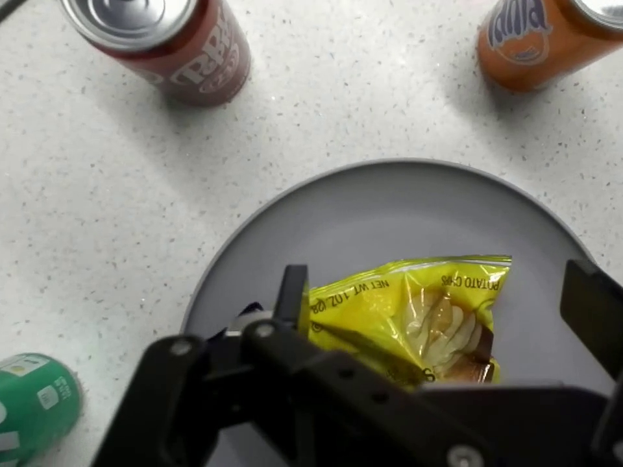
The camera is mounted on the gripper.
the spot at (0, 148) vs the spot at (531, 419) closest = the spot at (531, 419)
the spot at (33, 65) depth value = 288 mm
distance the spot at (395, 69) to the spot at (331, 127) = 51 mm
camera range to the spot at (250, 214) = 288 mm
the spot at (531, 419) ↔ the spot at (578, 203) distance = 238 mm
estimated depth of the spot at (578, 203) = 278 mm
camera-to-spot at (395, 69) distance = 278 mm
